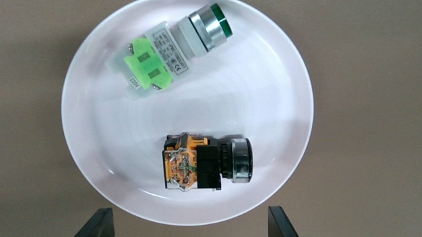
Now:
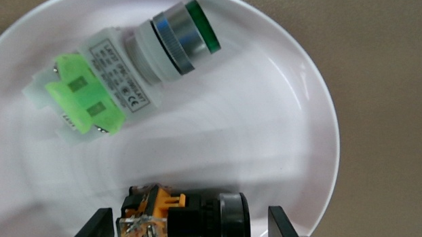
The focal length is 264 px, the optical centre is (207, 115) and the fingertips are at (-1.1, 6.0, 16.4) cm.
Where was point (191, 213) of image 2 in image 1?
[212, 148]
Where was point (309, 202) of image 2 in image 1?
[293, 147]
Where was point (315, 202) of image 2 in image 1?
[296, 147]
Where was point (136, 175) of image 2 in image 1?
[171, 126]
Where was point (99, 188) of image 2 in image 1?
[145, 136]
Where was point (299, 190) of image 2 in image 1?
[286, 138]
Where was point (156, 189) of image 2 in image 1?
[186, 136]
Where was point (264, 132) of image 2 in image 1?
[262, 96]
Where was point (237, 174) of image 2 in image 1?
[243, 126]
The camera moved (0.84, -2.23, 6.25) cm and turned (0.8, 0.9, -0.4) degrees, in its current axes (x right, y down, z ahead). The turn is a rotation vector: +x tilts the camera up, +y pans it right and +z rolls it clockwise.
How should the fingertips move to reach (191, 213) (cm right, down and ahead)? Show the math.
Match in image 1: (212, 148)
Lens distortion: small
With the camera's turn undone = (212, 148) rotated by (-0.8, -0.9, 0.4) degrees = (208, 152)
Shift in y = 152 − 213 = -61 px
Pixels from centre = 152 − 115 = 37 px
Depth = (focal length × move down − pixels from centre × move ahead) / shift = (264 × (-2.23) − 37 × 6.25) / (-61) = (-588.72 − 231.25) / (-61) = -819.97 / (-61) = 13.4 cm
Right of the camera = (x − centre x) × depth / focal length = (191 − 207) × 13.4 / 264 = -0.8 cm
Down from the camera = (y − centre y) × depth / focal length = (213 − 115) × 13.4 / 264 = 5.0 cm
From the fingertips = (right, down, depth) − fingertips = (-0.8, 5.0, 13.4) − (-1.1, 6.0, 16.4) = (0.3, -1.0, -3.0) cm
Would the fingertips close on that exact spot? maybe
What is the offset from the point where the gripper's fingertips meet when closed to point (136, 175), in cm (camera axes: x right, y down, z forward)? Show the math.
Match in image 1: (171, 126)
Lens distortion: small
With the camera's turn undone = (171, 126) rotated by (-0.8, -0.9, 0.4) degrees = (167, 129)
Shift in y = 129 − 175 = -46 px
Pixels from centre = 129 − 115 = 14 px
Depth = (focal length × move down − pixels from centre × move ahead) / shift = (264 × (-2.23) − 14 × 6.25) / (-46) = (-588.72 − 87.5) / (-46) = -676.22 / (-46) = 14.7 cm
Right of the camera = (x − centre x) × depth / focal length = (136 − 207) × 14.7 / 264 = -4.0 cm
Down from the camera = (y − centre y) × depth / focal length = (175 − 115) × 14.7 / 264 = 3.3 cm
From the fingertips = (right, down, depth) − fingertips = (-4.0, 3.3, 14.7) − (-1.1, 6.0, 16.4) = (-2.9, -2.7, -1.7) cm
Would the fingertips close on that exact spot? no
